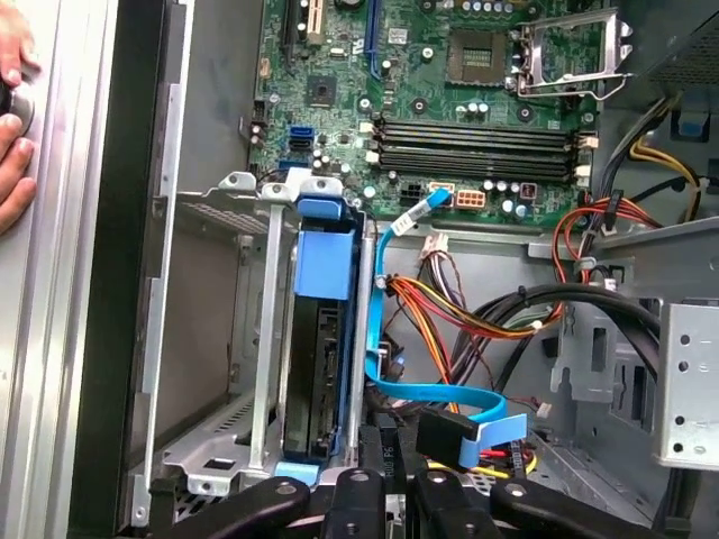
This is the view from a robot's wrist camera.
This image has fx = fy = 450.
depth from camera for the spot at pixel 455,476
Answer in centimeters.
11.1 centimeters

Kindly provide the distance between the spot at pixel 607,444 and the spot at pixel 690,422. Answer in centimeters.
11.9 centimeters

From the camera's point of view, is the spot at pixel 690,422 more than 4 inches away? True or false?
true

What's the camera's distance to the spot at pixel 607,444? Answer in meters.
0.269 meters

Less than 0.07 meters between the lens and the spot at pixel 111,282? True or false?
false

